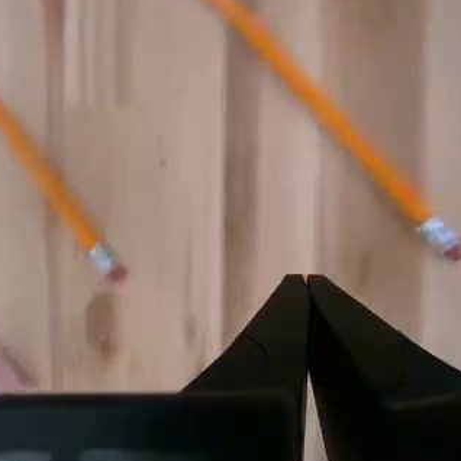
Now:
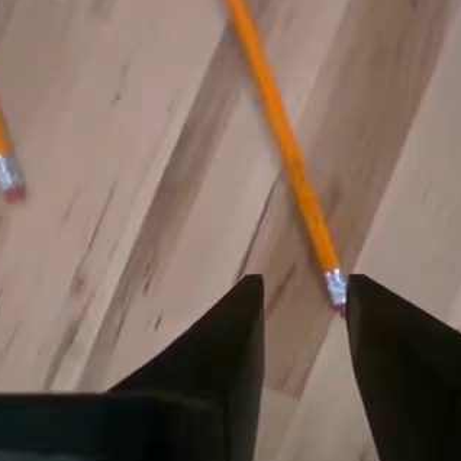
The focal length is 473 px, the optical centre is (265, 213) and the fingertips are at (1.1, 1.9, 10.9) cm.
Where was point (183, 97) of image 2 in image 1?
[214, 137]
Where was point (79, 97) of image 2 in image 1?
[134, 175]
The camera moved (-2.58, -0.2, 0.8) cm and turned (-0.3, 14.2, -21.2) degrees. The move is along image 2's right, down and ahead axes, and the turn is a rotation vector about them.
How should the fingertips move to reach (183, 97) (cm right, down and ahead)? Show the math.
Same point in image 1: (214, 137)
Lens distortion: small
With the camera's turn undone = (214, 137) rotated by (0.3, -14.2, 21.2) degrees = (126, 94)
Disparity in x = 126 − 183 = -57 px
Pixels from centre = 126 − 265 = -139 px
Depth = (focal length × move right − pixels from centre × move ahead) ÷ disparity = (473 × (-2.58) − (-139) × 0.8) ÷ (-57) = (-1220.34 − (-111.2)) ÷ (-57) = -1109.14 ÷ (-57) = 19.5 cm
Right of the camera = (x − centre x) × depth ÷ focal length = (183 − 265) × 19.5 ÷ 473 = -3.4 cm
Down from the camera = (y − centre y) × depth ÷ focal length = (97 − 213) × 19.5 ÷ 473 = -4.8 cm
Offset = (right, down, depth) − fingertips = (-3.4, -4.8, 19.5) − (1.1, 1.9, 10.9) = (-4.5, -6.7, 8.6) cm
Between the fingers? no
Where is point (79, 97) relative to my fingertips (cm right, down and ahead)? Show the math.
Same point in image 1: (134, 175)
Lens distortion: small
With the camera's turn undone = (134, 175) rotated by (0.3, -14.2, 21.2) degrees = (25, 96)
Disparity in x = 25 − 79 = -54 px
Pixels from centre = 25 − 265 = -240 px
Depth = (focal length × move right − pixels from centre × move ahead) ÷ disparity = (473 × (-2.58) − (-240) × 0.8) ÷ (-54) = (-1220.34 − (-192)) ÷ (-54) = -1028.34 ÷ (-54) = 19.0 cm
Right of the camera = (x − centre x) × depth ÷ focal length = (79 − 265) × 19.0 ÷ 473 = -7.5 cm
Down from the camera = (y − centre y) × depth ÷ focal length = (97 − 213) × 19.0 ÷ 473 = -4.7 cm
Offset = (right, down, depth) − fingertips = (-7.5, -4.7, 19.0) − (1.1, 1.9, 10.9) = (-8.6, -6.6, 8.1) cm
Between the fingers? no
